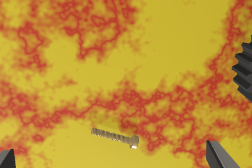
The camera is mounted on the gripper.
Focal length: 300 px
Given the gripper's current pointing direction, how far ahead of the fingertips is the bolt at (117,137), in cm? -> The axial distance from the jaws to the bolt at (117,137) is 4.6 cm.
